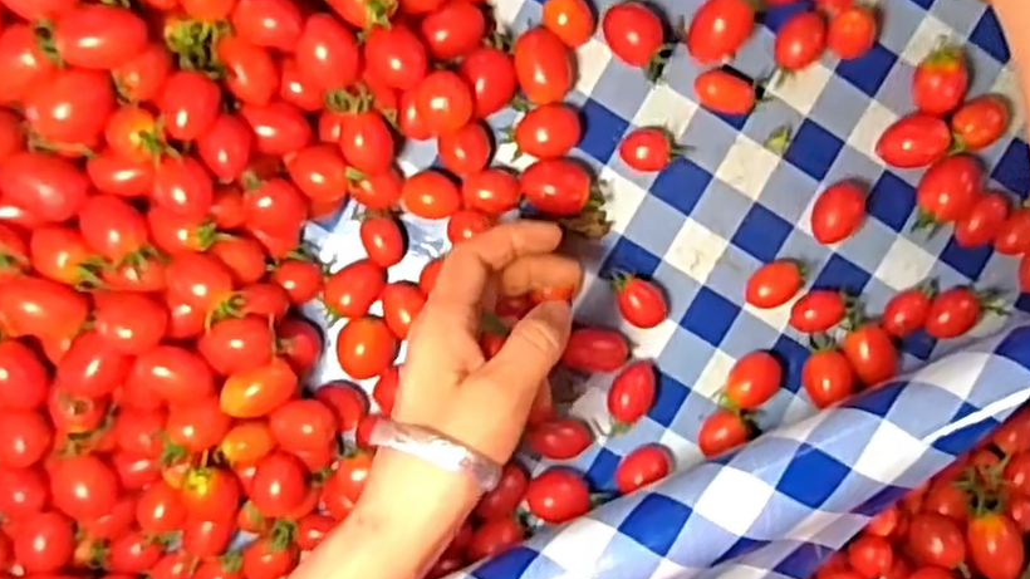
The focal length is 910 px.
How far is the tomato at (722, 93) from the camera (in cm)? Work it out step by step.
Edges: (694, 93), (757, 93)
True span ≈ 3.1 cm
Span in pixels = 757 - 694 = 63 px
Distance = focal length * true span / span in pixels = 910 * 3.1 / 63 = 44.8 cm
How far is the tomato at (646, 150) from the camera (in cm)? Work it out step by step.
Edges: (618, 150), (673, 150)
True span ≈ 2.7 cm
Span in pixels = 673 - 618 = 55 px
Distance = focal length * true span / span in pixels = 910 * 2.7 / 55 = 44.7 cm
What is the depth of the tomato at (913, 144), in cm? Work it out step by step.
Edges: (877, 141), (951, 141)
True span ≈ 3.7 cm
Span in pixels = 951 - 877 = 74 px
Distance = focal length * true span / span in pixels = 910 * 3.7 / 74 = 45.5 cm
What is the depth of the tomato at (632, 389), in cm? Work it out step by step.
Edges: (632, 361), (632, 424)
True span ≈ 3.2 cm
Span in pixels = 424 - 361 = 63 px
Distance = focal length * true span / span in pixels = 910 * 3.2 / 63 = 46.2 cm
